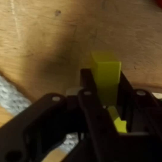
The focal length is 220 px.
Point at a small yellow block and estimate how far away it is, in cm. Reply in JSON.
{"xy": [107, 77], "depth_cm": 14.5}
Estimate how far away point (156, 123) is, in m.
0.09
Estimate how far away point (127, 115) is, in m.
0.14
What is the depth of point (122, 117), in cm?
14.2
